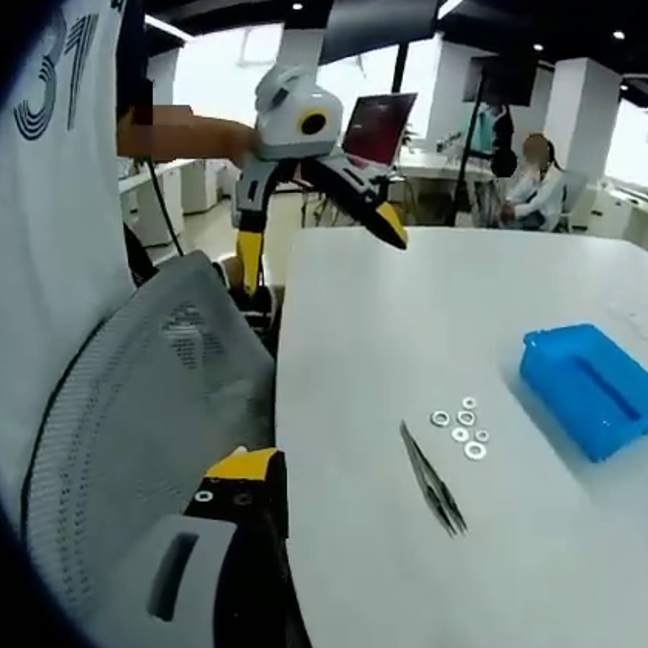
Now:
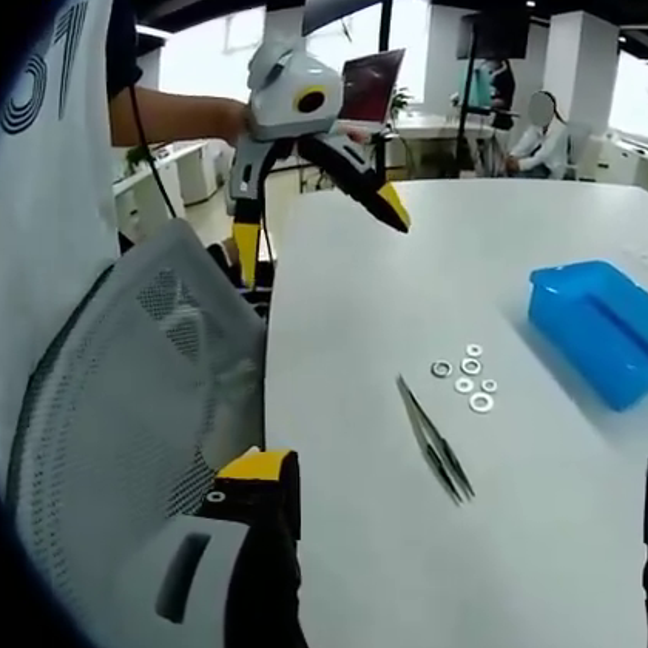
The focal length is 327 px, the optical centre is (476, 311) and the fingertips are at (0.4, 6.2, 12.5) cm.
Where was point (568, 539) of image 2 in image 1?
[551, 572]
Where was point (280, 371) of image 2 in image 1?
[288, 408]
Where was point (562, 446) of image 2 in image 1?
[546, 492]
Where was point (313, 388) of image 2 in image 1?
[321, 427]
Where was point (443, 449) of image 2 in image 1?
[442, 491]
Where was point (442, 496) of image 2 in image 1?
[440, 531]
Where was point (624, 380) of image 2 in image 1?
[601, 435]
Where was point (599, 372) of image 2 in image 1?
[580, 428]
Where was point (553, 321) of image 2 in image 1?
[541, 380]
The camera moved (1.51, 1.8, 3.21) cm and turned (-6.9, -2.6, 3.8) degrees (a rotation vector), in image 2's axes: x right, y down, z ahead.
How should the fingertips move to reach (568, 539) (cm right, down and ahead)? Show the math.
Same point in image 1: (551, 572)
Lens distortion: too large to triangulate
Depth by eye ≈ 17.3 cm
Right of the camera ≈ 6.2 cm
Down from the camera ≈ 15.2 cm
From the fingertips = (right, down, depth) − fingertips = (6.2, 15.2, 17.3) − (0.4, 6.2, 12.5) = (5.8, 9.0, 4.8) cm
Would closing now pinch that exact spot? no
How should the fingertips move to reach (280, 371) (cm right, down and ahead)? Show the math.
Same point in image 1: (288, 408)
Lens distortion: significant, but it mostly cancels in the depth
With the camera's turn undone = (288, 408) rotated by (6.9, 2.6, -3.8) degrees = (318, 376)
Shift in x = 318 − 280 = 38 px
Pixels from centre = 318 − 476 = -158 px
Depth = (focal length × move right − pixels from centre × move ahead) ÷ shift = (327 × 1.51 − (-158) × 3.21) ÷ 38 = (493.77 − (-507.18)) ÷ 38 = 1000.95 ÷ 38 = 26.3 cm
Right of the camera ≈ -18.4 cm
Down from the camera ≈ 5.6 cm
From the fingertips = (right, down, depth) − fingertips = (-18.4, 5.6, 26.3) − (0.4, 6.2, 12.5) = (-18.8, -0.6, 13.8) cm
Would closing now pinch that exact spot? no
